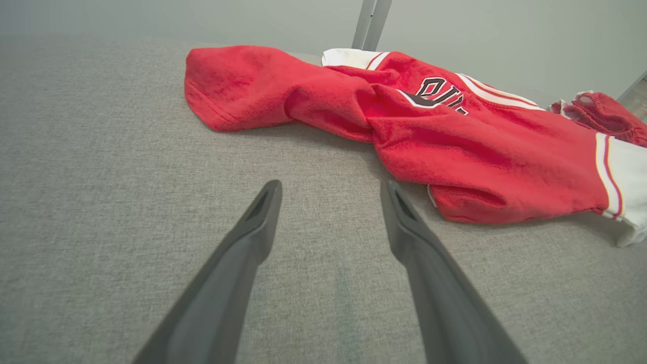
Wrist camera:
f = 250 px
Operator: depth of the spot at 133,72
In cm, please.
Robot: 24 centimetres.
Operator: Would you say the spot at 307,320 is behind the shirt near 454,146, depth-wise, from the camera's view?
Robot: No.
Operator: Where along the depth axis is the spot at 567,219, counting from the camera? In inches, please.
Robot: 9 inches.
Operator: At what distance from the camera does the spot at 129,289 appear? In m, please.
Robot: 0.12 metres.
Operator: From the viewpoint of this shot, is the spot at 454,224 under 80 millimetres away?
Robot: No.
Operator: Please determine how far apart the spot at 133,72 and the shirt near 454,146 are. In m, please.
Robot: 0.31 metres.
